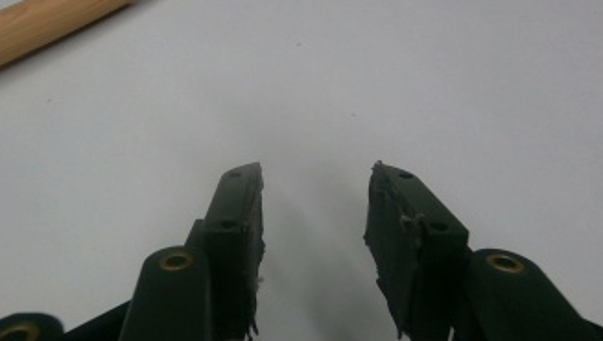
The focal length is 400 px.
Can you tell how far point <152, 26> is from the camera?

8.1 inches

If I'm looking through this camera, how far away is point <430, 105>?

7.4 inches

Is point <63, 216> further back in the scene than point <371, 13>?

no

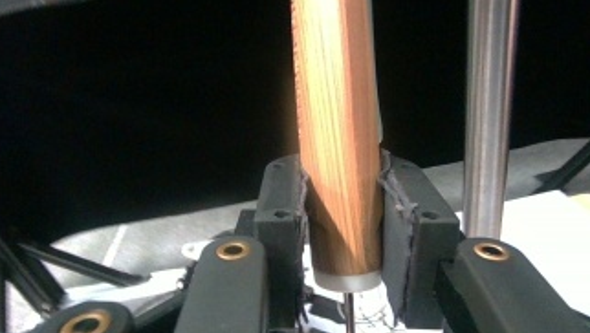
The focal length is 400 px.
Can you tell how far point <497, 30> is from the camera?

5.7 inches

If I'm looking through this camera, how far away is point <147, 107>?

49.8 inches

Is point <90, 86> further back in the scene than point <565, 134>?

no

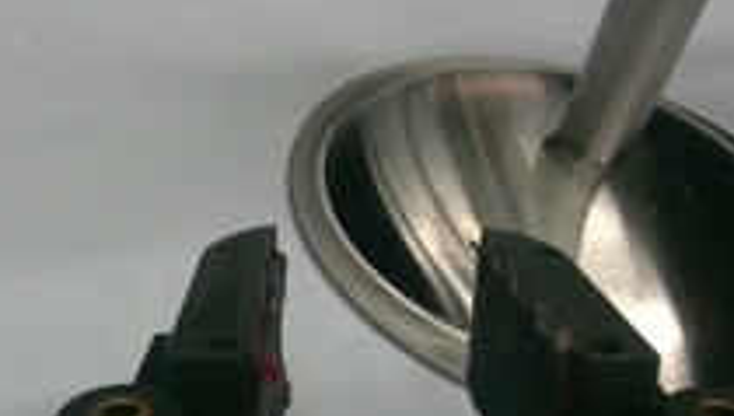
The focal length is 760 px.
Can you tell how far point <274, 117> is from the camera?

8.7 inches

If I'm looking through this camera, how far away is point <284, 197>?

7.7 inches

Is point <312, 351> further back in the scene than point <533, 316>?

yes

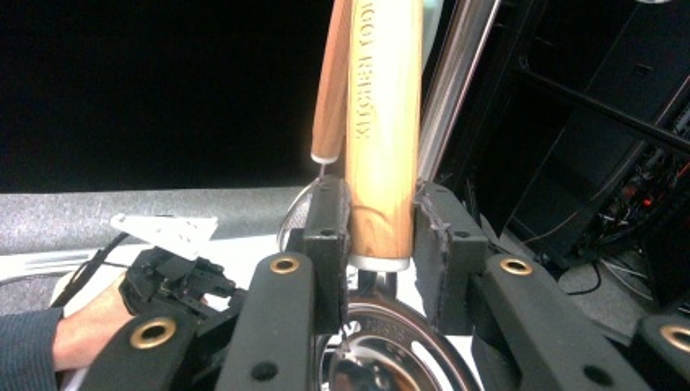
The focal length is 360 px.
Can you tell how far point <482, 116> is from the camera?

53.6 inches

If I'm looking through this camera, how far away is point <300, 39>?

45.6 inches

